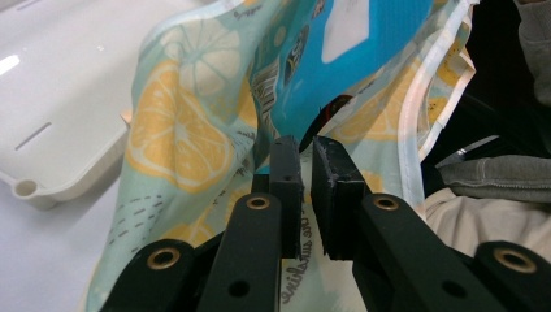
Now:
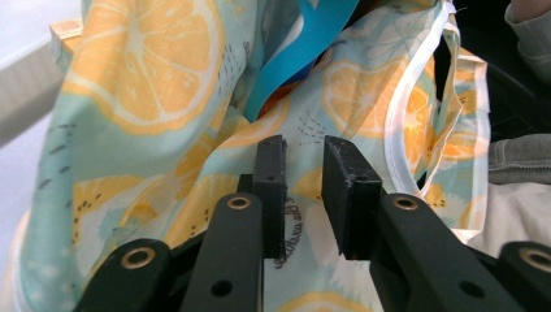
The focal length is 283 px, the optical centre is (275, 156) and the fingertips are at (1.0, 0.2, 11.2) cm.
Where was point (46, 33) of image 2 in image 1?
[123, 124]
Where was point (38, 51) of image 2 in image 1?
[120, 139]
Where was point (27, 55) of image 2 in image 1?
[115, 142]
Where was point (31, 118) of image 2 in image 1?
[110, 182]
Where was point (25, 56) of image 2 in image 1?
[114, 143]
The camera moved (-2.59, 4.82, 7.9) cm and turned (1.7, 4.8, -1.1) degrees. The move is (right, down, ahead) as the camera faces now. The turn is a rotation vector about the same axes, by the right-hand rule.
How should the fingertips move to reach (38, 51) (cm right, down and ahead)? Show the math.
Match in image 1: (120, 139)
Lens distortion: small
Without the rotation = (120, 139) rotated by (-1.7, -4.8, 1.1) degrees = (88, 143)
Parallax in y = 143 - 51 = 92 px
Pixels from centre = 143 - 156 = -13 px
Depth = (focal length * move down - pixels from centre * move ahead) / parallax = (283 * 4.82 - (-13) * 7.9) / 92 = (1364.06 - (-102.7)) / 92 = 1466.76 / 92 = 15.9 cm
Right of the camera ≈ -13.5 cm
Down from the camera ≈ -6.0 cm
Offset = (right, down, depth) - fingertips = (-13.5, -6.0, 15.9) - (1.0, 0.2, 11.2) = (-14.5, -6.2, 4.7) cm
Would the fingertips close on that exact spot? no
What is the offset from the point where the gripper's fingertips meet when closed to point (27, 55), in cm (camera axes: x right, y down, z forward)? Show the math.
Match in image 1: (115, 142)
Lens distortion: small
Without the rotation = (115, 142) rotated by (-1.7, -4.8, 1.1) degrees = (83, 146)
Parallax in y = 146 - 55 = 91 px
Pixels from centre = 146 - 156 = -10 px
Depth = (focal length * move down - pixels from centre * move ahead) / parallax = (283 * 4.82 - (-10) * 7.9) / 91 = (1364.06 - (-79)) / 91 = 1443.06 / 91 = 15.9 cm
Right of the camera ≈ -14.1 cm
Down from the camera ≈ -5.7 cm
Offset = (right, down, depth) - fingertips = (-14.1, -5.7, 15.9) - (1.0, 0.2, 11.2) = (-15.1, -5.9, 4.7) cm
Would the fingertips close on that exact spot? no
